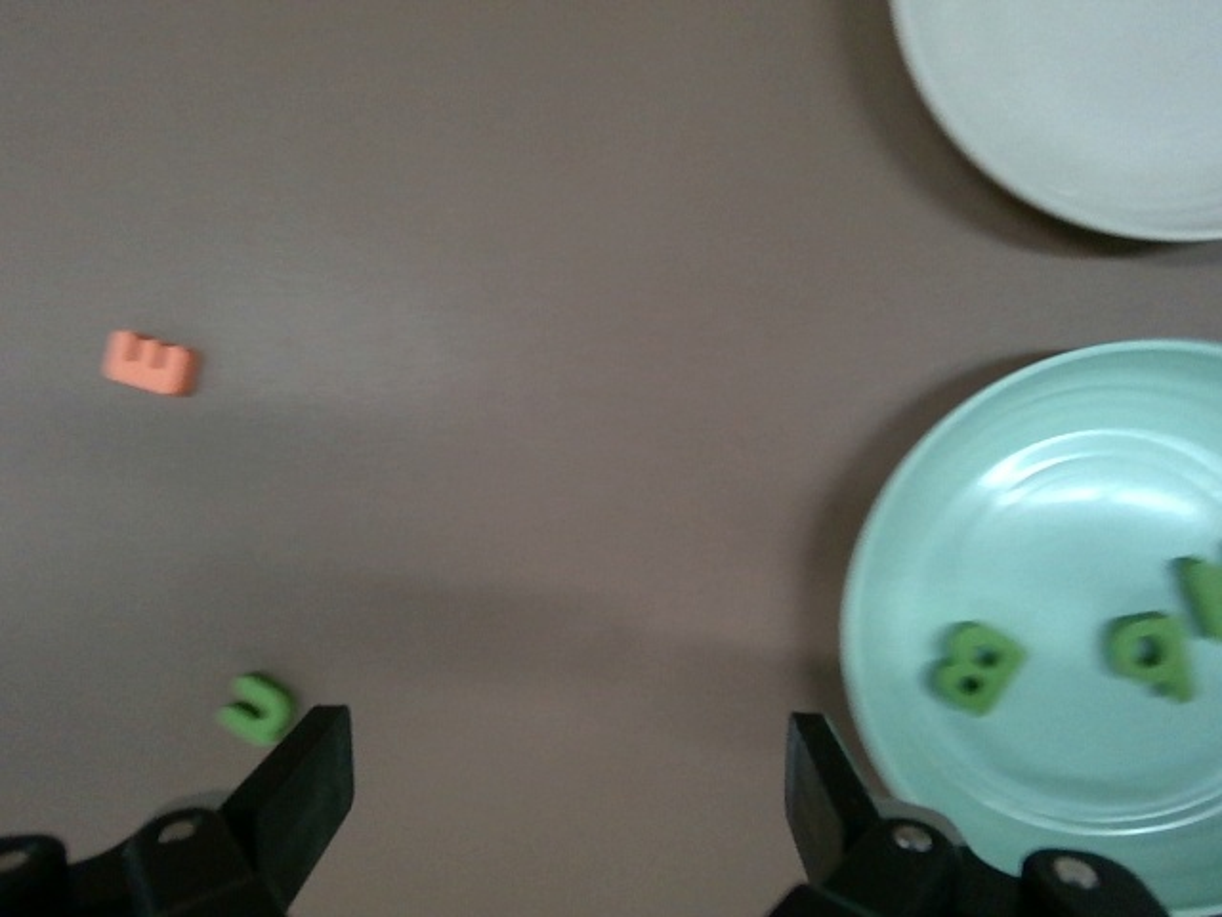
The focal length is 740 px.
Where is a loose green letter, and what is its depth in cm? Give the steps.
Location: (279, 711)
Opposite edges: (244, 739), (275, 678)
Size in pixels = sqrt((275 - 244)^2 + (739 - 678)^2) = 68 px
True size: about 2.8 cm
Distance = focal length * true size / size in pixels = 740 * 2.8 / 68 = 30.5 cm
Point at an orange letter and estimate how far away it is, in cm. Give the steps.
Location: (149, 362)
Opposite edges: (106, 352), (198, 378)
Size in pixels = sqrt((198 - 106)^2 + (378 - 352)^2) = 96 px
True size: about 3.7 cm
Distance = focal length * true size / size in pixels = 740 * 3.7 / 96 = 28.5 cm
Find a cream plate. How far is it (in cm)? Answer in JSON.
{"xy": [1068, 115], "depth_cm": 26.4}
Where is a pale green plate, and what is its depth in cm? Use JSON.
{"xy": [1068, 516], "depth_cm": 27.0}
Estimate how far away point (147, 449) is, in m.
0.31
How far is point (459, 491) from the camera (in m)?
0.29
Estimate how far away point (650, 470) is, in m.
0.29
